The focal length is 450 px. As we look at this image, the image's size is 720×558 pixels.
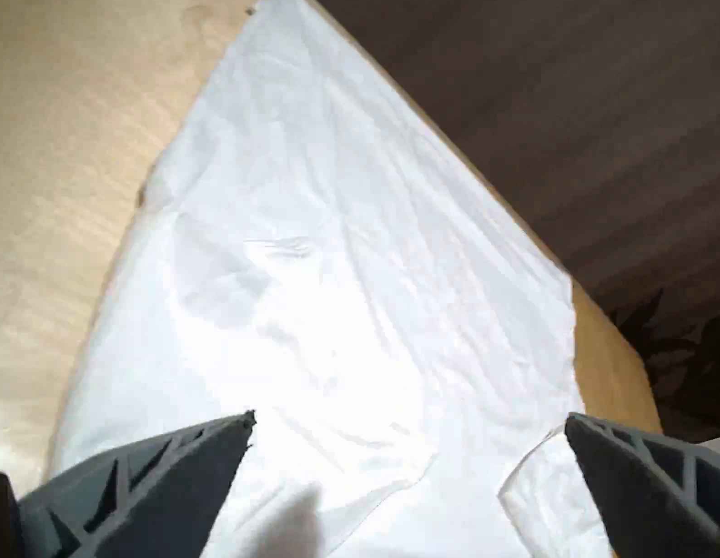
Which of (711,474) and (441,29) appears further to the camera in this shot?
(441,29)

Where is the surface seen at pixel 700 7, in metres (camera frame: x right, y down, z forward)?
(0.695, -0.580, 0.754)

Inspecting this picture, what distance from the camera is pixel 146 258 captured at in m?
0.193

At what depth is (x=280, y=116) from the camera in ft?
0.990

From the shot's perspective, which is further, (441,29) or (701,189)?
(701,189)

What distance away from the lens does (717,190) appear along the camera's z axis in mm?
1060

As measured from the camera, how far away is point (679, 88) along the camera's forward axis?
0.889m

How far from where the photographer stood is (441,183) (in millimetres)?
435

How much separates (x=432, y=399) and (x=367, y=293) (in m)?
0.083

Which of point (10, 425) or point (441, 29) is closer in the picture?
point (10, 425)

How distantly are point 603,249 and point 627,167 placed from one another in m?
0.304

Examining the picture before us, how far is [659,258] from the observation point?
126.8 cm

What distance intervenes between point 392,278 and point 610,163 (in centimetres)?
102.1

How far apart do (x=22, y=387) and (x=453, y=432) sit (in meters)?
0.238

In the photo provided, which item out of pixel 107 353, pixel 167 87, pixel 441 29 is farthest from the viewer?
pixel 441 29

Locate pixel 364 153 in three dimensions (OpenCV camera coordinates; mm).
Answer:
(2, -102, 358)

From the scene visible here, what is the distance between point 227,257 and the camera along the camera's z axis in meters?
0.223

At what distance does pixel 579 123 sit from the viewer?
1007 millimetres

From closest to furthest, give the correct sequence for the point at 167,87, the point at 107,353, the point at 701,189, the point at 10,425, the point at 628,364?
the point at 10,425 → the point at 107,353 → the point at 167,87 → the point at 628,364 → the point at 701,189

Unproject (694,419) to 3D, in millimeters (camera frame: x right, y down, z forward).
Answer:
(1011, 424, 1152)

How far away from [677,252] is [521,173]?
1.993 ft

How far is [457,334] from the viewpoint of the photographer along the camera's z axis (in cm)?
34.2

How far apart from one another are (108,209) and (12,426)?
96 millimetres
